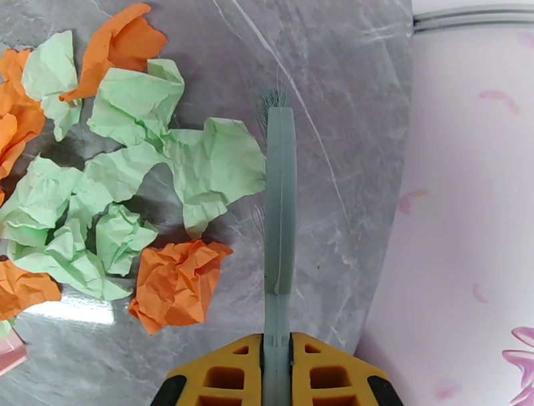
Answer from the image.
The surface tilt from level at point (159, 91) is 23°.
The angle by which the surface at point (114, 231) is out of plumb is 65°.
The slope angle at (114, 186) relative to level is 37°.
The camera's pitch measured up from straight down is 34°.
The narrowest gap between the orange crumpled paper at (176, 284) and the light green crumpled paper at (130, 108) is 7.3cm.
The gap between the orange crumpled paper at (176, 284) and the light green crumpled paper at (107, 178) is 3.9cm.
